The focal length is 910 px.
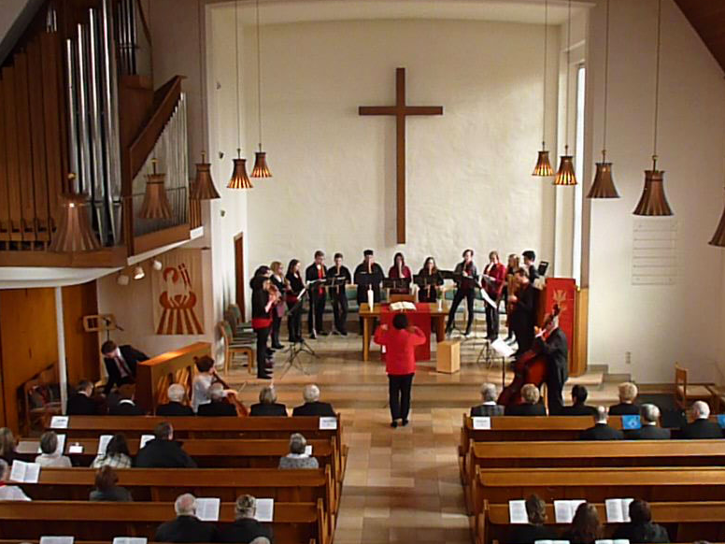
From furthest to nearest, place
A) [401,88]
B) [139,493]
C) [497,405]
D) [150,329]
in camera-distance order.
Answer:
[401,88], [150,329], [497,405], [139,493]

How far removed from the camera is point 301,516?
6.62m

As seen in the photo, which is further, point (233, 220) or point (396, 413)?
point (233, 220)

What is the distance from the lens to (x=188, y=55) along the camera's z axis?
39.4 ft

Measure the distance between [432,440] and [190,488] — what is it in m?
3.56

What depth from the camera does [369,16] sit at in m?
14.3

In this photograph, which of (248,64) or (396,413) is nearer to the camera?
(396,413)

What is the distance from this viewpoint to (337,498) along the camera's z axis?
840 centimetres

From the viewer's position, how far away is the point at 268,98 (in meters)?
15.1

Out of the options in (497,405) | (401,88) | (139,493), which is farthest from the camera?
(401,88)

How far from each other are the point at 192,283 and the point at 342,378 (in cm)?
238

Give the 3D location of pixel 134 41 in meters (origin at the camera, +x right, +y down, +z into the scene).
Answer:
(-2.61, -2.63, 10.41)

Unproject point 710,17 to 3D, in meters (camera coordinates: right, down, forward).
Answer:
(4.22, -3.08, 10.85)

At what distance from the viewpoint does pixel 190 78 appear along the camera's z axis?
12.0 metres

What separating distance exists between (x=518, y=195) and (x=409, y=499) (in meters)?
7.85

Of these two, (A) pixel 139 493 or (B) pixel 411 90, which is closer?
(A) pixel 139 493

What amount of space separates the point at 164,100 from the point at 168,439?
14.5 ft

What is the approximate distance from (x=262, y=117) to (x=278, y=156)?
699 millimetres

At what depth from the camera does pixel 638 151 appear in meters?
11.9

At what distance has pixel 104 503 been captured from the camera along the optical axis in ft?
22.3

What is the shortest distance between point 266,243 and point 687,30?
24.7 feet

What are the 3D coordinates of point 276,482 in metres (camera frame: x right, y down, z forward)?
(-0.69, 1.68, 7.30)

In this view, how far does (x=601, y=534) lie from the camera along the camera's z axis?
6.15m
